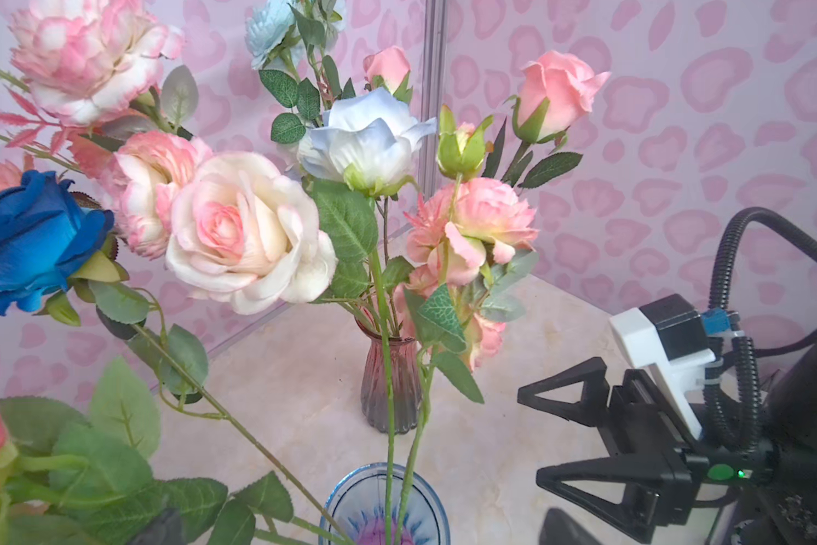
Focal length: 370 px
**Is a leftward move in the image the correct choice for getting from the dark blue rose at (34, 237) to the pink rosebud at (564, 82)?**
No

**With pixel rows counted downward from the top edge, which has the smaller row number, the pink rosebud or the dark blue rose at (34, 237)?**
The pink rosebud

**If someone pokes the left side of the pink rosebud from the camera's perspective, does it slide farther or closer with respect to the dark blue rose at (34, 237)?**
Farther

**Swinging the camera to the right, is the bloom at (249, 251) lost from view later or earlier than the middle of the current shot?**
Earlier

